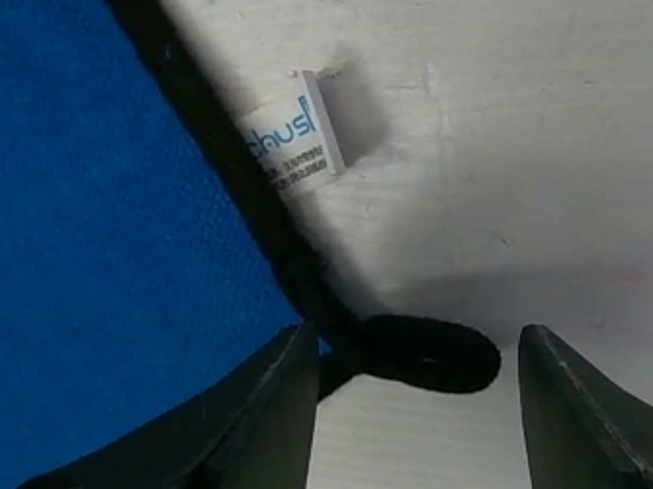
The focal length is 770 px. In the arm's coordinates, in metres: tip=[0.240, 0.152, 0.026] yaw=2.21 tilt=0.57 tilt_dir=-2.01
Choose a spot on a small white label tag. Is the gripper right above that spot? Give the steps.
Small white label tag: at (302, 132)
Where the gripper would land: (442, 304)
Gap right in the image ~ -0.030 m
Gap up in the image ~ 0.036 m
Image right, in the arm's axes = (cos(yaw), sin(yaw)) = (cos(2.21), sin(2.21)) = (-0.597, 0.803)
Image up, in the arm's axes = (-sin(yaw), cos(yaw)) = (-0.803, -0.597)
Move = gap right * image right + gap up * image up = -0.030 * (-0.597, 0.803) + 0.036 * (-0.803, -0.597) = (-0.011, -0.046) m
New position = tip + move = (0.240, 0.152) + (-0.011, -0.046) = (0.229, 0.106) m
Length of the move = sqrt((-0.011)**2 + (-0.046)**2) = 0.047 m
Lined up (within 0.02 m)? 0.047 >= 0.02, so no
